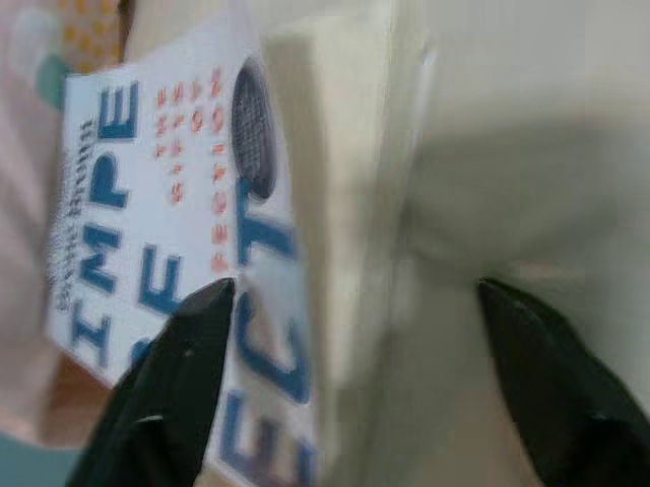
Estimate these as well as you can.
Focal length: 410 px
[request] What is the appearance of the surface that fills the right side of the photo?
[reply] It is a pale, plain beige or greyish surface with soft shadows on it.
[request] Tell me the distance from the viewpoint to the close book located at (x=182, y=253). (in cm)
[reply] 14.1 centimeters
[request] Find the distance between the point at (x=232, y=271) and the camera. (in cm)
[reply] 11.8 centimeters
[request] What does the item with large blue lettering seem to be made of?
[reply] It seems to be made of paper.
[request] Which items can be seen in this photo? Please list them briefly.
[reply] A book, black gripper fingers, and pinkish fabric.
